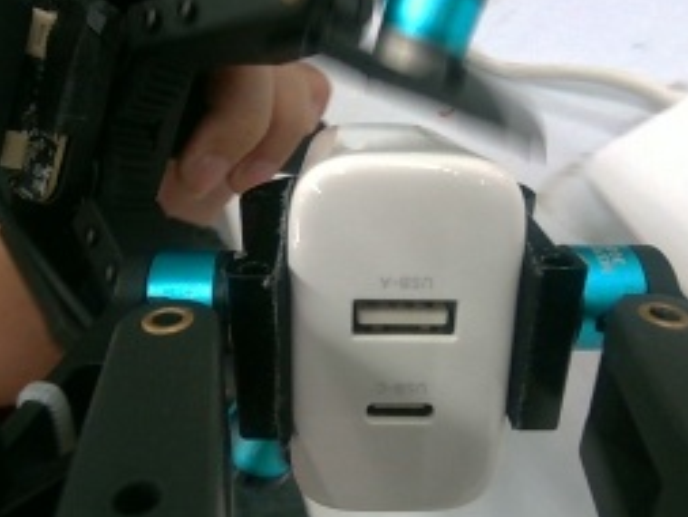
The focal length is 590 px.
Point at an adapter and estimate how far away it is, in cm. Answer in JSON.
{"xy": [409, 208], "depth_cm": 8.6}
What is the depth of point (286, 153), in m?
0.19
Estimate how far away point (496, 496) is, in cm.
17.9
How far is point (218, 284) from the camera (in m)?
0.09
